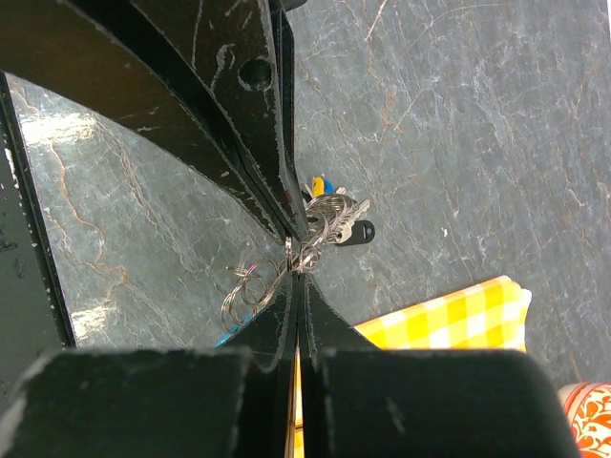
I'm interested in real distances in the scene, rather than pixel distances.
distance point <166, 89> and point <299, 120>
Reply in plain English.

The distance of point <166, 89> from point <299, 120> is about 0.258 m.

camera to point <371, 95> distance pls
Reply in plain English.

Point <371, 95> appears at a camera distance of 0.357 m.

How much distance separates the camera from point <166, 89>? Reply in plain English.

The range from the camera to point <166, 89> is 0.079 m.

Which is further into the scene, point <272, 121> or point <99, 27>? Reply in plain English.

Comparing how far point <272, 121> and point <99, 27> are from the camera, the farther is point <272, 121>.

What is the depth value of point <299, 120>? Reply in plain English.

From where the picture was taken, point <299, 120> is about 0.327 m away.

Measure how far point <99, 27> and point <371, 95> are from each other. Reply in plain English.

In the real scene, point <99, 27> and point <371, 95> are separated by 0.327 m, point to point.

